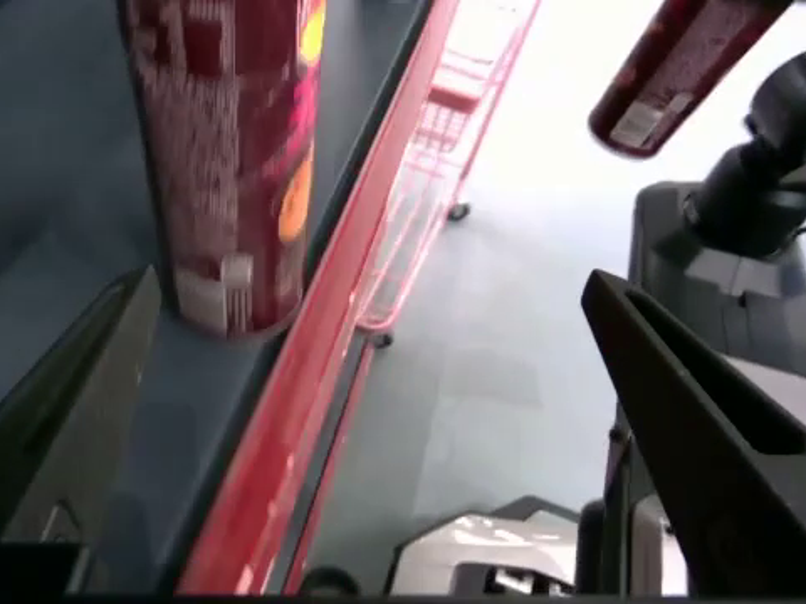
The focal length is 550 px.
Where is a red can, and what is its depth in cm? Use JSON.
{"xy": [224, 52], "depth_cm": 15.3}
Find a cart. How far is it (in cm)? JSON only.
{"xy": [422, 203], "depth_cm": 160.5}
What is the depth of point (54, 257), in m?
0.284
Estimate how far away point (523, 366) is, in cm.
143.6
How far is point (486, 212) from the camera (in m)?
1.740
